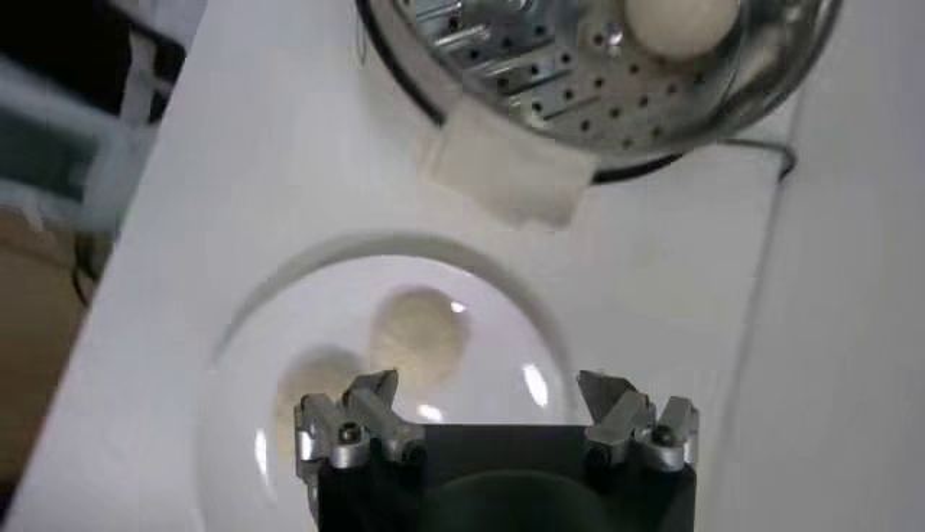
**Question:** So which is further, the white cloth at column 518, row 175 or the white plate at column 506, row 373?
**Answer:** The white plate

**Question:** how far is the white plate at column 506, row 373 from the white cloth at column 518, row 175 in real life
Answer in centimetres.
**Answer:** 23.6 centimeters

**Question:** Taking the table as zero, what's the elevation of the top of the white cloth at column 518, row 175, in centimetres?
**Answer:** 20.7 centimeters

